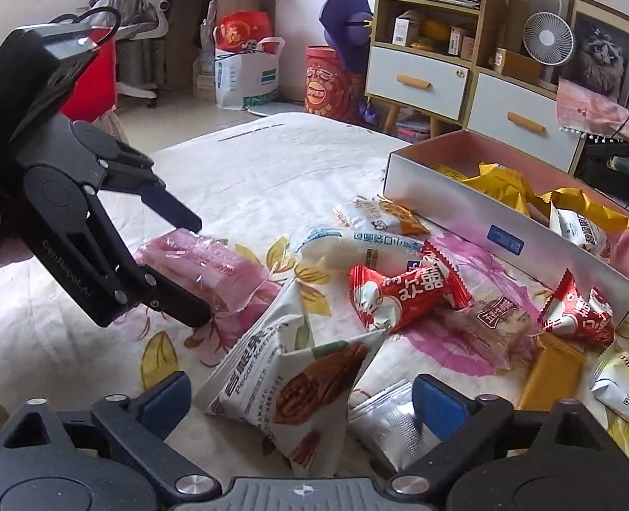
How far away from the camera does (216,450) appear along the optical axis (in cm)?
14.7

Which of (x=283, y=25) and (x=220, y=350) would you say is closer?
(x=220, y=350)

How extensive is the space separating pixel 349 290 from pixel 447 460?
0.178m

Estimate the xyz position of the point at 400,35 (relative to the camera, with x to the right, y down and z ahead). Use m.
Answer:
(0.299, -0.777, 1.100)

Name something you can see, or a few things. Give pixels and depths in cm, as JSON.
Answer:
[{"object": "white pecan packet", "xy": [294, 384], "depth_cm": 11.9}, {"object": "pink packet", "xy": [214, 261], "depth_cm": 21.5}, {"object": "silver packet", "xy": [388, 424], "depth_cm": 15.2}]

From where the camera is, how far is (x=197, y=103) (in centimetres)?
181.8

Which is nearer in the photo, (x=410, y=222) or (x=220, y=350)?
(x=220, y=350)

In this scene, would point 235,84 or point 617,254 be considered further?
point 235,84

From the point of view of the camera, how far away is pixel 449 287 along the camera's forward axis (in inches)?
8.21

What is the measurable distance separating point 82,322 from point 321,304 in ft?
0.511

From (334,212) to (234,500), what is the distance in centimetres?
29.2

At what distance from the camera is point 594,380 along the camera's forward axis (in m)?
0.182

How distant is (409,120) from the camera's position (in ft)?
4.221

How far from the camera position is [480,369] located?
193 millimetres

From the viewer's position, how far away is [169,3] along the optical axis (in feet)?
5.496

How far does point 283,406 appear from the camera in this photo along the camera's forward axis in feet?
0.390

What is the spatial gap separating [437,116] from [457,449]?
49.14 inches

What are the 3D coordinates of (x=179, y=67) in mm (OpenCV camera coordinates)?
(-820, -1188, 1971)
